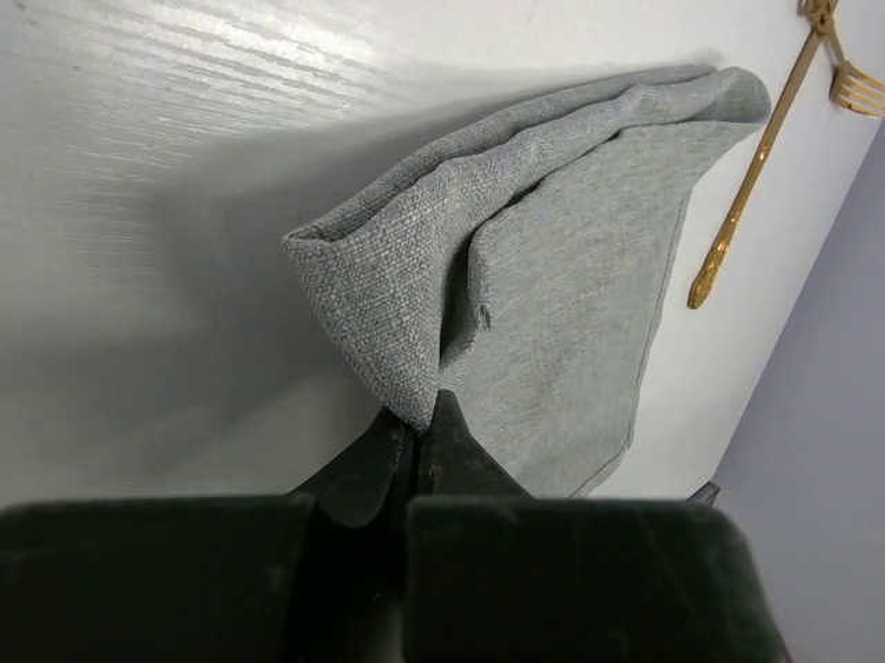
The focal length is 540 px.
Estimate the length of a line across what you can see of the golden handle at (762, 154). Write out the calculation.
True size ≈ 17.6 cm
Opposite edges: (691, 308), (818, 35)
Size in pixels = √((818 - 691)² + (308 - 35)²) = 301 px
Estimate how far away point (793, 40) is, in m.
0.298
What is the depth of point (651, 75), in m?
0.207
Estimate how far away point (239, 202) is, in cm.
11.8
